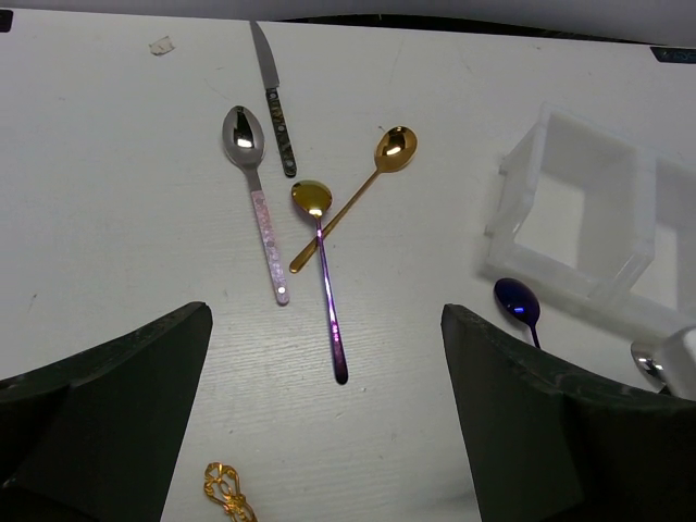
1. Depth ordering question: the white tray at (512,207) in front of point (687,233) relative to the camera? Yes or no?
Yes
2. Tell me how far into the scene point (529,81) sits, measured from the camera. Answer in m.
0.574
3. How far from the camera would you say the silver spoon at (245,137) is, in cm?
42.7
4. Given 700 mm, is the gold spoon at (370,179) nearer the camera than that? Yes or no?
Yes
